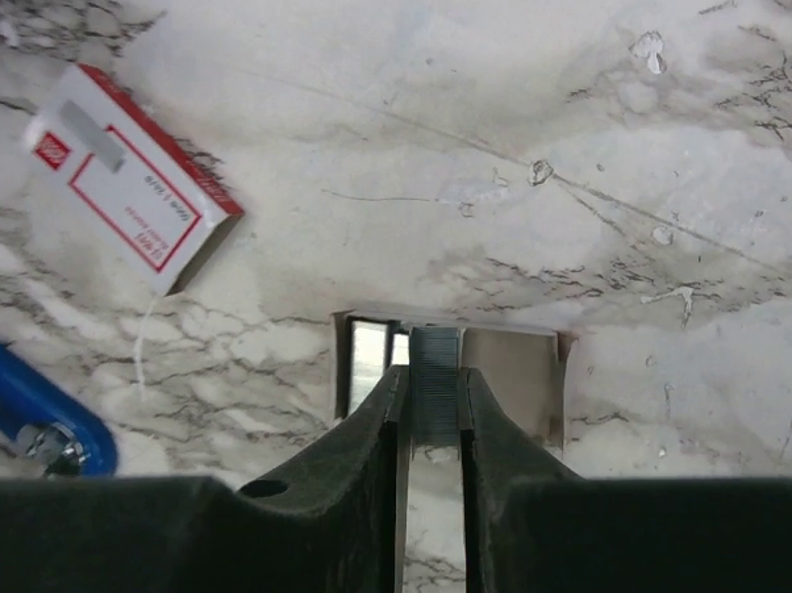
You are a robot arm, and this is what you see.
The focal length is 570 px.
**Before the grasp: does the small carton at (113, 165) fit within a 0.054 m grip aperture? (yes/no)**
Yes

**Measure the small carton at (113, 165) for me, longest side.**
0.070 m

